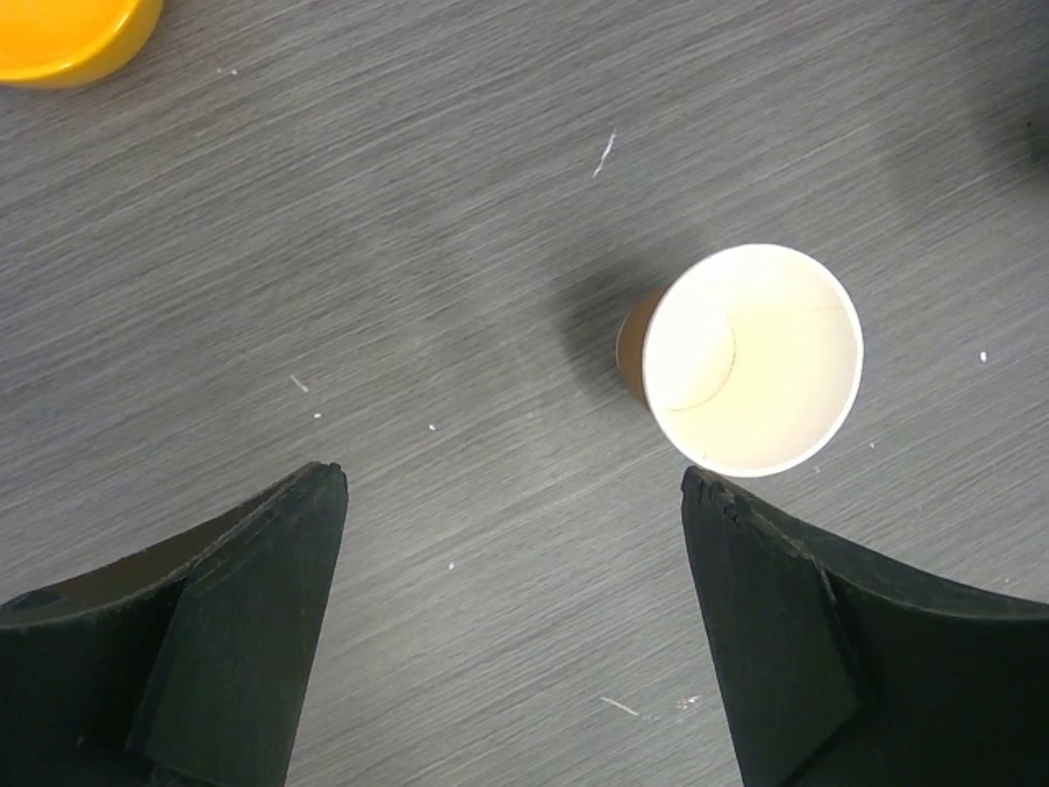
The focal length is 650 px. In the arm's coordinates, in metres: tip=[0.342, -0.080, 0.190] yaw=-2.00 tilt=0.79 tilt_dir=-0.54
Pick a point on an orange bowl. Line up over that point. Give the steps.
Orange bowl: at (100, 48)
Spot straight below the gripper: (478, 402)
Offset right in the image ≈ -0.139 m
Offset up in the image ≈ 0.138 m
Image right, in the arm's axes = (cos(yaw), sin(yaw)) = (cos(-2.00), sin(-2.00)) = (-0.416, -0.909)
Image up, in the arm's axes = (-sin(yaw), cos(yaw)) = (0.909, -0.416)
Move = offset right × image right + offset up × image up = -0.139 × (-0.416, -0.909) + 0.138 × (0.909, -0.416) = (0.183, 0.069) m
Goal = tip + move = (0.342, -0.080) + (0.183, 0.069) = (0.525, -0.011) m
Distance to move = √(0.183² + 0.069²) = 0.196 m
Lined up already (within 0.02 m)? 0.196 ≥ 0.02, so no
